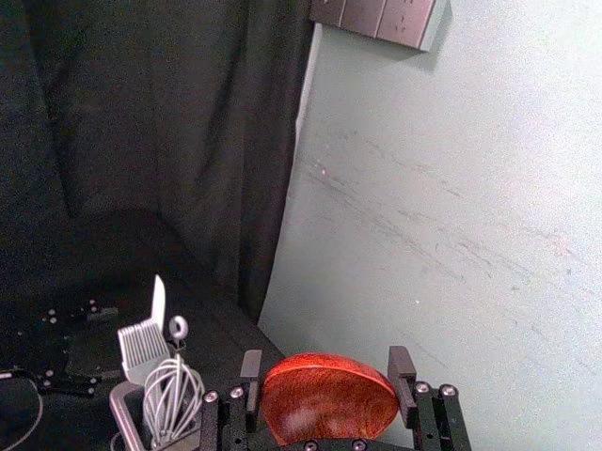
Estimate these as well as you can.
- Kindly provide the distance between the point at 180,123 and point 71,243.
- roughly 33.0 cm
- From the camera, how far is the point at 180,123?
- roughly 79.3 cm
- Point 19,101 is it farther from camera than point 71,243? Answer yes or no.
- no
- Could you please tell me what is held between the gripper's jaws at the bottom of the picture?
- It is a shiny reddish-brown object with a rounded shape, which looks like wood.
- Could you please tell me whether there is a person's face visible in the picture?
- No, there is no person's face visible in the picture.
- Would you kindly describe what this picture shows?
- A robot gripper holds a shiny reddish-brown object in front of a scuffed pale wall, with black fabric, a container of utensils and a coiled light-coloured cord on the left.
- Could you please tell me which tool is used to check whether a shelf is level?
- A spirit level.
